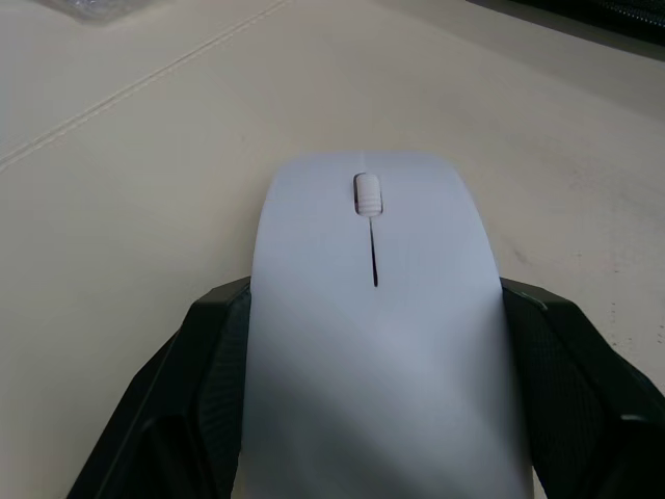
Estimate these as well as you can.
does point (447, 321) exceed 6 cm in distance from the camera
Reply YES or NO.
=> YES
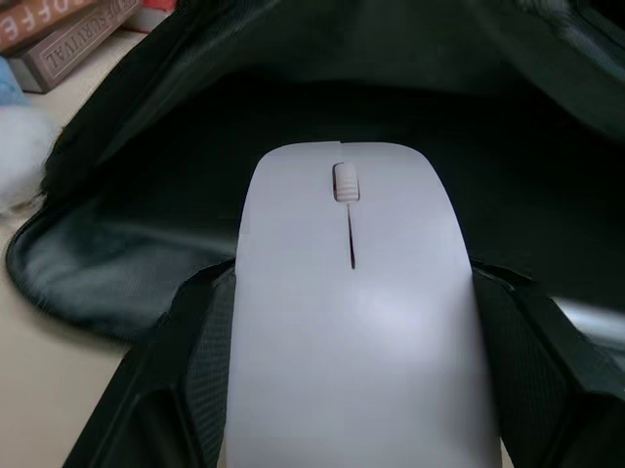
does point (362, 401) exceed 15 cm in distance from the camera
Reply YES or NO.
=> NO
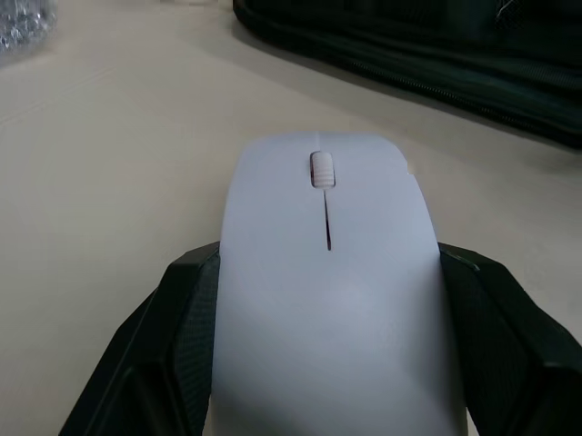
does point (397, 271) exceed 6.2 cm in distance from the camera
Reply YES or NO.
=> YES
